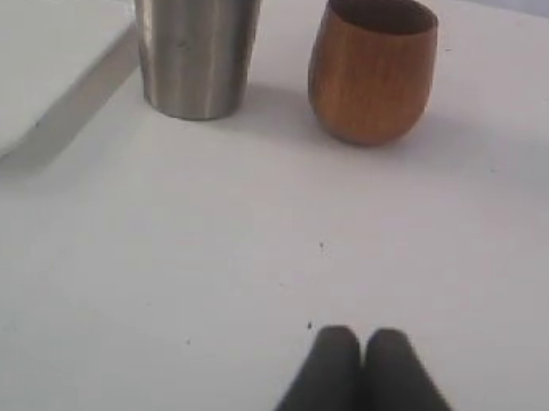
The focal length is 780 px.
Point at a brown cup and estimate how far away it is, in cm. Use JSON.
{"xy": [375, 50], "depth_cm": 44.5}
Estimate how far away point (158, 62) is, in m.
0.464
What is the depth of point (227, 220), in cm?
41.2
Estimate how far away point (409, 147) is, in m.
0.505
